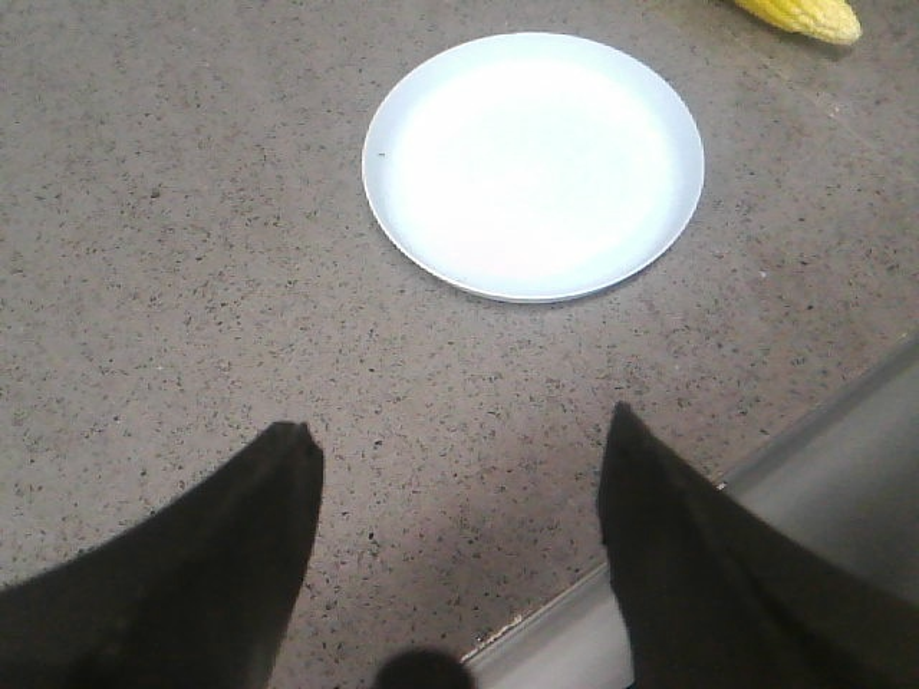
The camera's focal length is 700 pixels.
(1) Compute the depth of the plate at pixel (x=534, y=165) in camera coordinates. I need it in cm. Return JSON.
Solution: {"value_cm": 39.6}
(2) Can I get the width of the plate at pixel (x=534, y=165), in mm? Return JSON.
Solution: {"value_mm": 182}
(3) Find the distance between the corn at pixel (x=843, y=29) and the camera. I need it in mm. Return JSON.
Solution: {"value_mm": 411}
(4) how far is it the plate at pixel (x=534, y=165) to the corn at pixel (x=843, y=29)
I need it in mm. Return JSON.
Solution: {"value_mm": 198}
